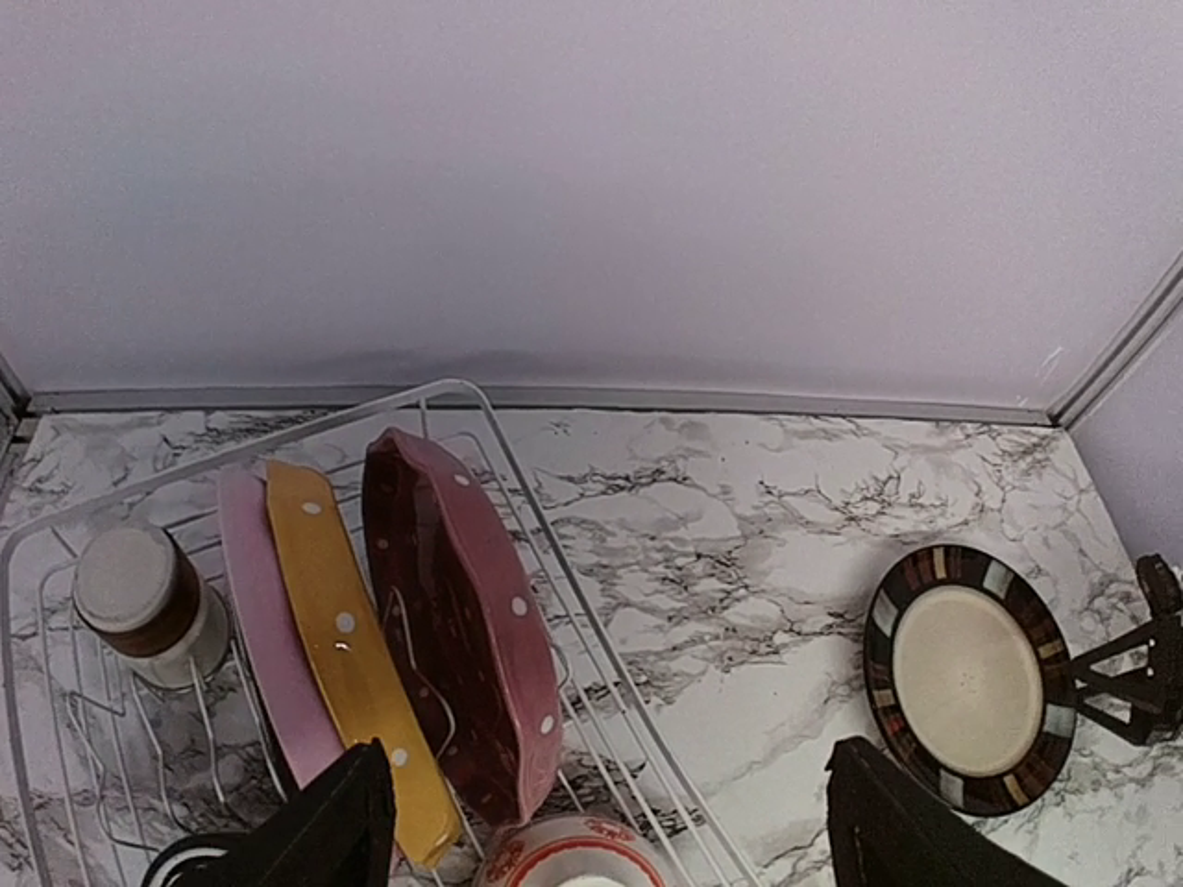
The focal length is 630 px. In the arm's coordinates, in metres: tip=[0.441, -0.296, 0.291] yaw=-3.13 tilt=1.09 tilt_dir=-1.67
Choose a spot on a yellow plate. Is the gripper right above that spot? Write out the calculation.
Yellow plate: at (342, 638)
Where the gripper would land: (522, 838)
Offset right in the image: about -0.068 m
Offset up in the image: about 0.050 m
Image right, in the arm's axes = (cos(yaw), sin(yaw)) = (cos(-3.13), sin(-3.13)) = (-1.000, -0.012)
Image up, in the arm's axes = (-sin(yaw), cos(yaw)) = (0.012, -1.000)
Move = offset right * image right + offset up * image up = -0.068 * (-1.000, -0.012) + 0.050 * (0.012, -1.000) = (0.069, -0.049) m
Goal = tip + move = (0.441, -0.296) + (0.069, -0.049) = (0.510, -0.345) m
Distance to move = sqrt(0.069^2 + (-0.049)^2) = 0.085 m
Lined up (within 0.02 m)? 0.085 >= 0.02, so no
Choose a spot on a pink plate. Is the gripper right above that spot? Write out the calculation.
Pink plate: at (440, 499)
Where the gripper would land: (522, 838)
Offset right in the image: about -0.043 m
Offset up in the image: about 0.105 m
Image right, in the arm's axes = (cos(yaw), sin(yaw)) = (cos(-3.13), sin(-3.13)) = (-1.000, -0.012)
Image up, in the arm's axes = (-sin(yaw), cos(yaw)) = (0.012, -1.000)
Move = offset right * image right + offset up * image up = -0.043 * (-1.000, -0.012) + 0.105 * (0.012, -1.000) = (0.044, -0.104) m
Goal = tip + move = (0.441, -0.296) + (0.044, -0.104) = (0.485, -0.400) m
Distance to move = sqrt(0.044^2 + (-0.104)^2) = 0.113 m
Lined up (within 0.02 m)? 0.113 >= 0.02, so no
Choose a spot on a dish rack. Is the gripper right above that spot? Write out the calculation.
Dish rack: at (130, 765)
Where the gripper would land: (522, 838)
Offset right in the image: about -0.250 m
Offset up in the image: about 0.005 m
Image right, in the arm's axes = (cos(yaw), sin(yaw)) = (cos(-3.13), sin(-3.13)) = (-1.000, -0.012)
Image up, in the arm's axes = (-sin(yaw), cos(yaw)) = (0.012, -1.000)
Move = offset right * image right + offset up * image up = -0.250 * (-1.000, -0.012) + 0.005 * (0.012, -1.000) = (0.250, -0.002) m
Goal = tip + move = (0.441, -0.296) + (0.250, -0.002) = (0.691, -0.298) m
Distance to move = sqrt(0.250^2 + (-0.002)^2) = 0.250 m
Lined up (within 0.02 m)? 0.250 >= 0.02, so no
